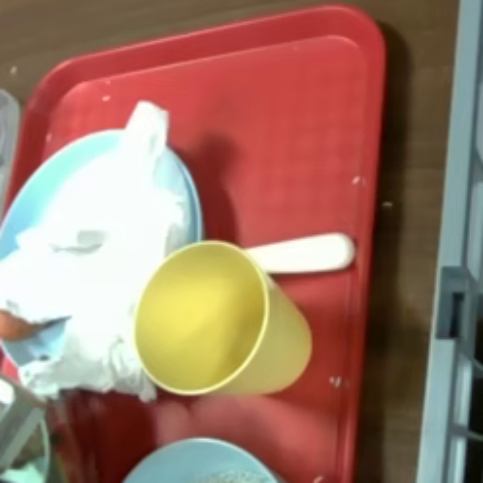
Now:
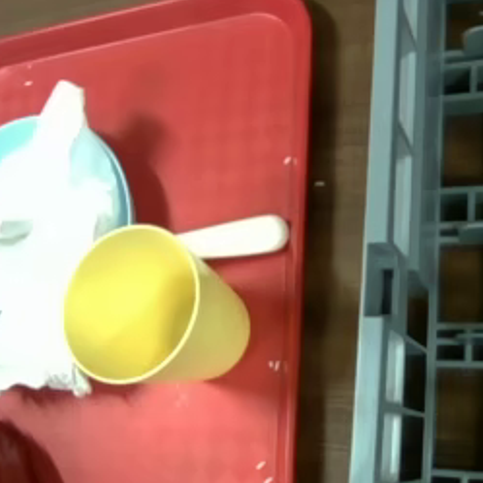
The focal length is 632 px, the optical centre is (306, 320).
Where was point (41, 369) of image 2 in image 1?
[109, 373]
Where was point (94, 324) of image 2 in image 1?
[162, 335]
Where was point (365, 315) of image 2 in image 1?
[436, 337]
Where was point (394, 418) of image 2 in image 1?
[459, 440]
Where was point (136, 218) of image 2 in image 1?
[206, 231]
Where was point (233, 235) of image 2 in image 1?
[300, 252]
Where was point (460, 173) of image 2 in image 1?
out of view
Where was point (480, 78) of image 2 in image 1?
out of view
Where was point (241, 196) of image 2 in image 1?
[309, 214]
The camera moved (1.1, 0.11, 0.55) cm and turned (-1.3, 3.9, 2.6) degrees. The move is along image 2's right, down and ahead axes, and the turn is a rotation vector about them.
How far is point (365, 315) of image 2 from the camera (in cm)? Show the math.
Same point in image 1: (436, 337)
Lens distortion: small
Corrected for the turn = (436, 337) rotated by (1.3, -3.9, -2.6) degrees = (392, 318)
Disparity in x = 392 - 365 = 27 px
Pixels from centre = 392 - 306 = 86 px
Depth = (focal length · move right - pixels from centre · move ahead) / disparity = (632 · 1.1 - 86 · 0.55) / 27 = (695.2 - 47.3) / 27 = 647.9 / 27 = 24.0 cm
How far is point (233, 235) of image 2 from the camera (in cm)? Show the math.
Same point in image 1: (300, 252)
Lens distortion: small
Corrected for the turn = (300, 252) rotated by (1.3, -3.9, -2.6) degrees = (253, 239)
Disparity in x = 253 - 233 = 20 px
Pixels from centre = 253 - 306 = -53 px
Depth = (focal length · move right - pixels from centre · move ahead) / disparity = (632 · 1.1 - (-53) · 0.55) / 20 = (695.2 - (-29.15)) / 20 = 724.35 / 20 = 36.2 cm
